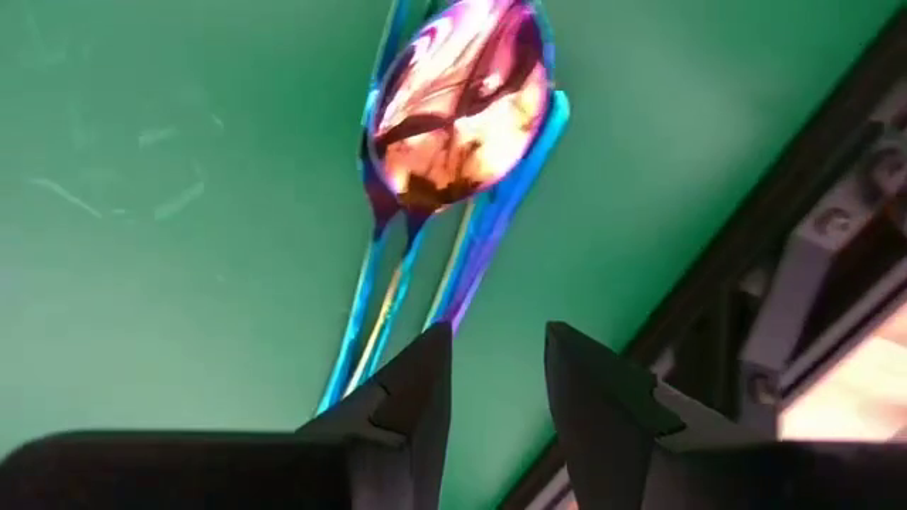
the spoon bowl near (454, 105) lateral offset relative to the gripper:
1.1 centimetres to the left.
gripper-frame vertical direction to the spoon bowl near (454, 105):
Up.
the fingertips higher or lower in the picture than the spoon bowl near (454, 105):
Lower.
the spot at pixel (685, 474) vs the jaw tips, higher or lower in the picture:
Lower.
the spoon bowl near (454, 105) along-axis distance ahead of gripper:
3.0 centimetres.
